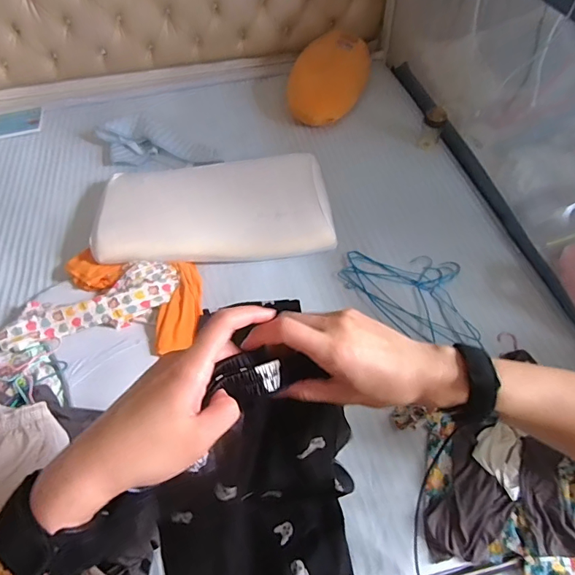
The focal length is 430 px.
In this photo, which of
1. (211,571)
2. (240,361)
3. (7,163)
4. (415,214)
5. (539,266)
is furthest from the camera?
(7,163)

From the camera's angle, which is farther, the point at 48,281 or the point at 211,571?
the point at 48,281

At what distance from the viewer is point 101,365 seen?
0.98 m

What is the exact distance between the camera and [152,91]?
63.33 inches

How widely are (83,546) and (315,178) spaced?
117.1 centimetres

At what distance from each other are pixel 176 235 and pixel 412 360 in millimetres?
992

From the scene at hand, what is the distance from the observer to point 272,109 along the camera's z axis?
1.82 m

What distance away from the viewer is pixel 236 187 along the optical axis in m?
1.24

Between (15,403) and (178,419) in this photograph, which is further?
(15,403)

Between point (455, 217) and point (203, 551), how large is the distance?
1.08 meters

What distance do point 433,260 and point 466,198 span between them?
0.28 m

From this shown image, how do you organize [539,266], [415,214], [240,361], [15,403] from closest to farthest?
[240,361] → [15,403] → [539,266] → [415,214]

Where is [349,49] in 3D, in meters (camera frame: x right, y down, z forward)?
(0.234, -0.893, 1.597)

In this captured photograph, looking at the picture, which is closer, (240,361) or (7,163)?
(240,361)

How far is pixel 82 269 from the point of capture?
1130 mm

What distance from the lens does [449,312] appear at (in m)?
1.08

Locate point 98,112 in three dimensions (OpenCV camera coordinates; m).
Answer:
(-0.711, -0.658, 1.605)

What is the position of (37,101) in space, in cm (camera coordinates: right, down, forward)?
(-98.6, -73.6, 168.2)

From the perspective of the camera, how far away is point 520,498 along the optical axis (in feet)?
2.61

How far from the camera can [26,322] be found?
101.3cm

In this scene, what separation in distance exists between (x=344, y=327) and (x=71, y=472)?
0.20 metres

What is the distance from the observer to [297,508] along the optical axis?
32.15 inches

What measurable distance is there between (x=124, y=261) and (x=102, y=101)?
86.5cm
